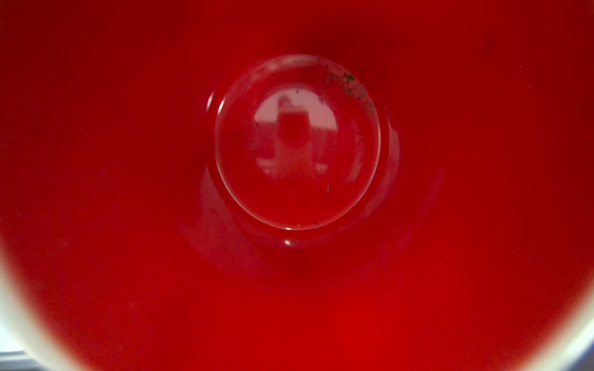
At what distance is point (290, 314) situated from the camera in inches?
3.01

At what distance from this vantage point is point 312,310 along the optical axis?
0.080m

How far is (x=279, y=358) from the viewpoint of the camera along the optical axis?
0.059 metres

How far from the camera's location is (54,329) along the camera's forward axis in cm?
4.0

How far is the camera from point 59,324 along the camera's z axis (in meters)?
0.041
